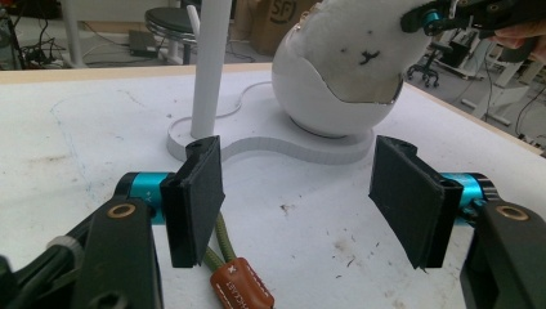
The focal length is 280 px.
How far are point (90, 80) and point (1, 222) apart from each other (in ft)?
0.66

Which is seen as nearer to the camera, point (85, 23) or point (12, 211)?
point (12, 211)

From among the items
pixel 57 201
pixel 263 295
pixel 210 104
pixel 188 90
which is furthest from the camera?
pixel 188 90

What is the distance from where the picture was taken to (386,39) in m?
0.26

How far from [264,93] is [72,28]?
158.5 centimetres

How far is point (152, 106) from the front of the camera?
29.9cm

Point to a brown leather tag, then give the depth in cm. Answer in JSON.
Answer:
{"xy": [241, 291], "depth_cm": 15.0}

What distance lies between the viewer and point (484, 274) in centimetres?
6.4

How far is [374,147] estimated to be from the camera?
0.35m

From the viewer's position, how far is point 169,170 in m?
0.23

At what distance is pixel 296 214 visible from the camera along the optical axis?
22.4 centimetres

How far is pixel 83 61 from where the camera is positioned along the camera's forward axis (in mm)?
1716

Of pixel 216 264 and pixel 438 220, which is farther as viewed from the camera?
pixel 216 264

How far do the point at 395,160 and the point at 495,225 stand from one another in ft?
0.11

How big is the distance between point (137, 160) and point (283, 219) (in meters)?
0.13

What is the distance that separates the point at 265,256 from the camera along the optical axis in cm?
18.6

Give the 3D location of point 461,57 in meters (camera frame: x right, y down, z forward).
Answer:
(2.518, -1.303, 3.707)

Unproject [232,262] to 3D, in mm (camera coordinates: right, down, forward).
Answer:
(-24, 63, 163)
